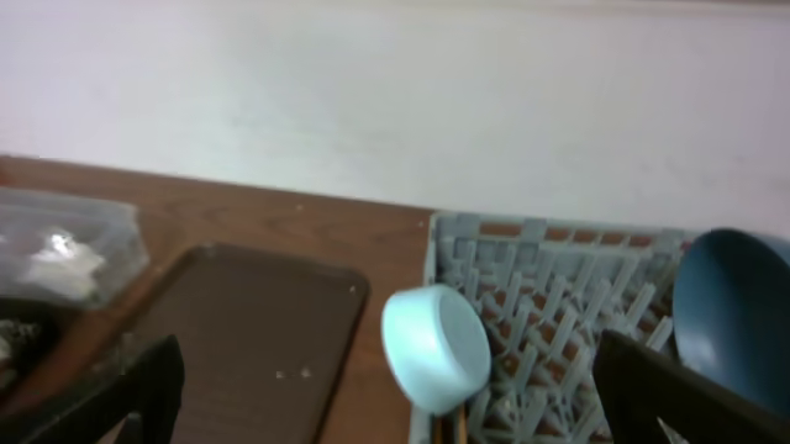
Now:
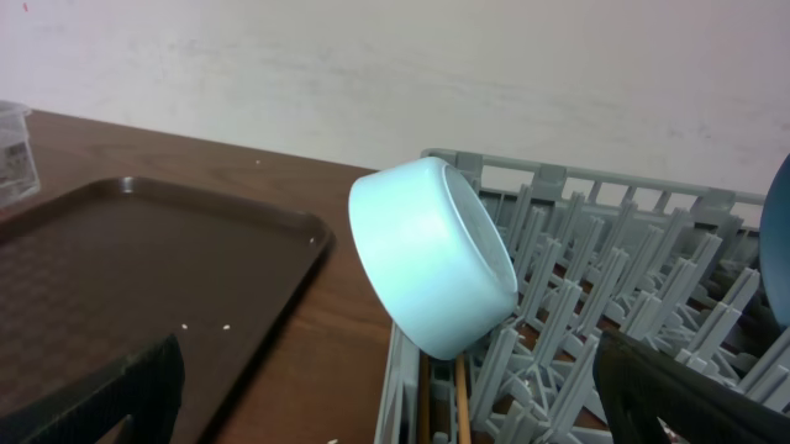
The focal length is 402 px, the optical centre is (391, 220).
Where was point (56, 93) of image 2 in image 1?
[127, 155]
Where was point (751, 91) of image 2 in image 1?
[708, 134]
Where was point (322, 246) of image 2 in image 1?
[362, 295]
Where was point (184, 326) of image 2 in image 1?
[278, 374]
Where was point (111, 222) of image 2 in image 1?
[205, 286]
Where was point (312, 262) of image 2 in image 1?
[355, 311]
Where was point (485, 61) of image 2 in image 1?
[480, 119]
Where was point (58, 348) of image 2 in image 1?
[205, 397]
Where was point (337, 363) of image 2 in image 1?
[380, 394]
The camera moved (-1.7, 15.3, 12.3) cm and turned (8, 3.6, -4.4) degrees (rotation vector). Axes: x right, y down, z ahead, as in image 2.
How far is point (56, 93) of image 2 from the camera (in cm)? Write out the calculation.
Same point in image 1: (127, 155)
Lens distortion: small
Corrected for the turn = (127, 155) rotated by (-8, -3.6, 4.4) degrees = (98, 189)
Disparity in y = 189 − 93 = 96 px
Pixels from centre = 189 − 220 = -31 px
Depth = (focal length × move down − pixels from centre × move ahead) ÷ disparity = (402 × 15.3 − (-31) × 12.3) ÷ 96 = (6150.6 − (-381.3)) ÷ 96 = 6531.9 ÷ 96 = 68.0 cm
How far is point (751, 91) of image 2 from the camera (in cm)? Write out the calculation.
Same point in image 1: (708, 134)
Lens distortion: small
Corrected for the turn = (708, 134) rotated by (-8, -3.6, 4.4) degrees = (668, 216)
Disparity in y = 216 − 91 = 125 px
Pixels from centre = 216 − 220 = -4 px
Depth = (focal length × move down − pixels from centre × move ahead) ÷ disparity = (402 × 15.3 − (-4) × 12.3) ÷ 125 = (6150.6 − (-49.2)) ÷ 125 = 6199.8 ÷ 125 = 49.6 cm
